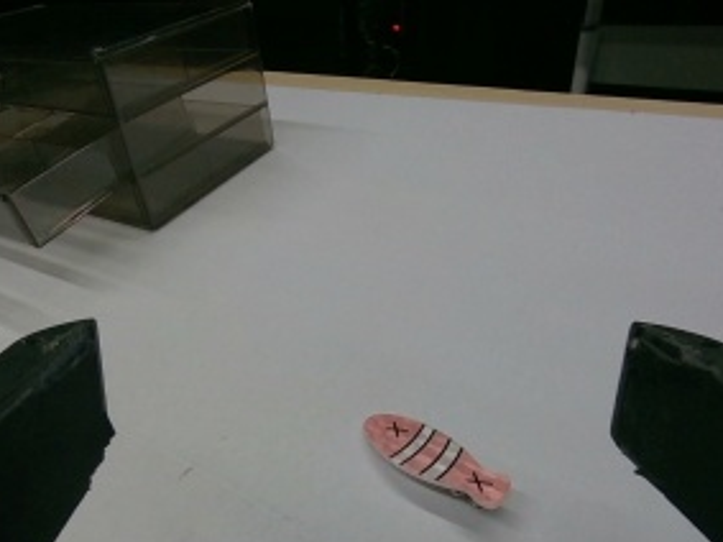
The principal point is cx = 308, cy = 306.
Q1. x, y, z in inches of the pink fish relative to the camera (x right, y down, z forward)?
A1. (1.5, 1.9, 7.2)

